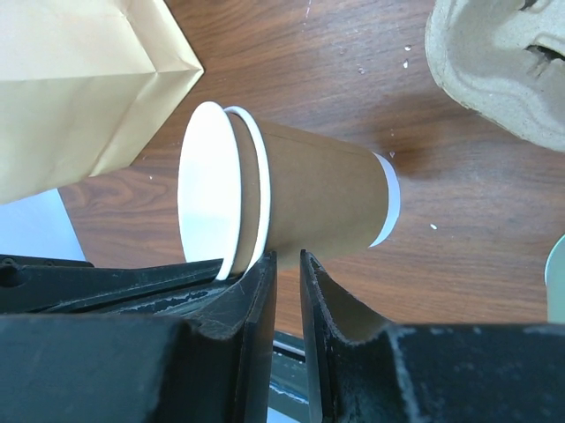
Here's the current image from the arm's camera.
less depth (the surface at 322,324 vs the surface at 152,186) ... the surface at 322,324
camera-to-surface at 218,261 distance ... 15.0 centimetres
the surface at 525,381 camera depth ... 3.1 centimetres
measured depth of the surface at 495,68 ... 15.9 centimetres
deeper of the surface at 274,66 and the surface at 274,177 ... the surface at 274,66
